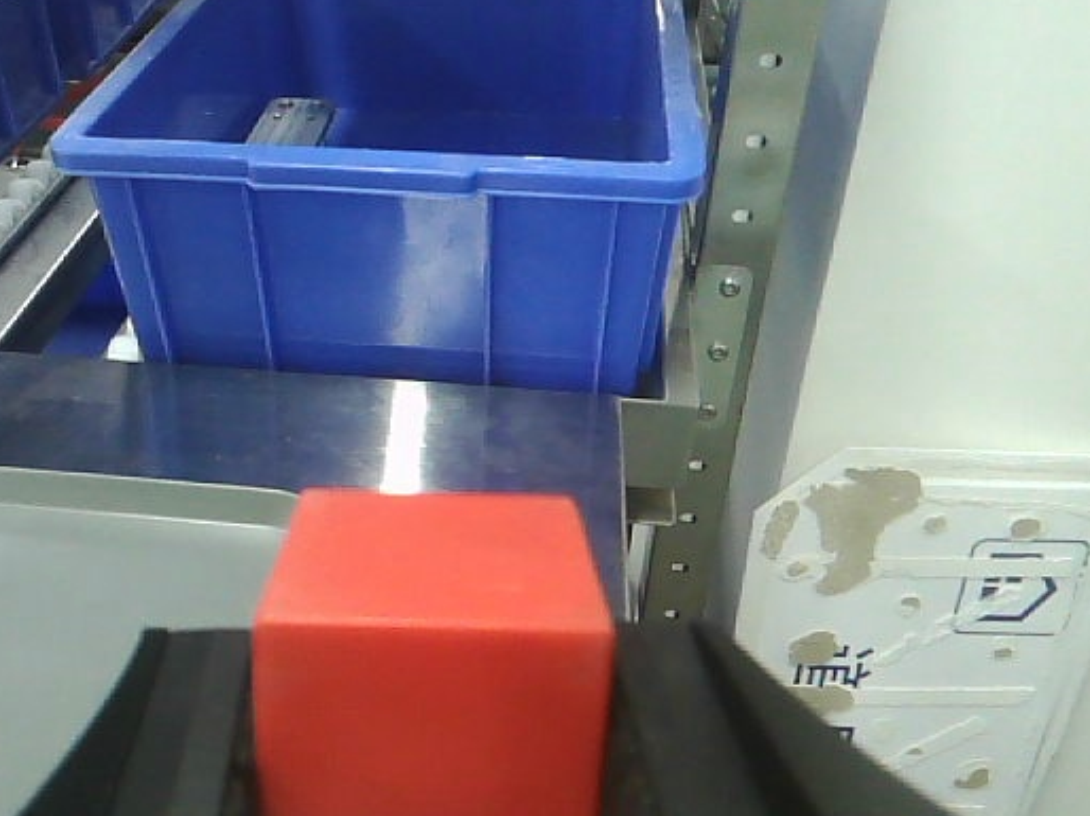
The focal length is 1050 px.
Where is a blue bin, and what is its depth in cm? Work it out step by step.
Pixel: (476, 225)
Edge pixels: (60, 165), (702, 165)
Span in the image = 702 - 60 = 642 px
Physical span ≈ 33.3 cm
Distance from the camera = focal length * physical span / span in the image = 1050 * 33.3 / 642 = 54.5 cm
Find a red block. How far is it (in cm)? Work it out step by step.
Pixel: (437, 636)
Edge pixels: (254, 696), (604, 711)
Span in the image = sqrt((604 - 254)^2 + (711 - 696)^2) = 350 px
Physical span ≈ 3.4 cm
Distance from the camera = focal length * physical span / span in the image = 1050 * 3.4 / 350 = 10.2 cm
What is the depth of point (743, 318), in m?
0.707
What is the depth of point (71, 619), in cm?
44.2
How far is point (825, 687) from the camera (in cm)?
94.0
